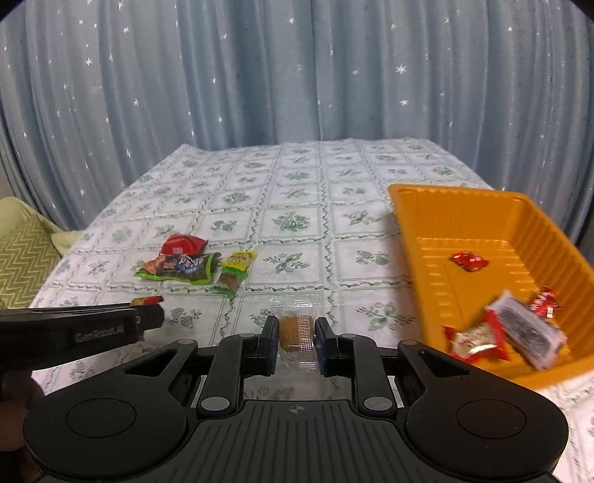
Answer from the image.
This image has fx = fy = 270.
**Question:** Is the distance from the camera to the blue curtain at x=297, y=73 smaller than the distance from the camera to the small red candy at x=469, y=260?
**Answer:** Nope

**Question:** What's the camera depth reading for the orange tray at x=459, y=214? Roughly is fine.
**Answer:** 309 mm

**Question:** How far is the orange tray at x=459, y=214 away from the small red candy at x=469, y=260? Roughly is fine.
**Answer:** 71 mm

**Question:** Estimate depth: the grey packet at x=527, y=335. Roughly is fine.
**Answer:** 174 mm

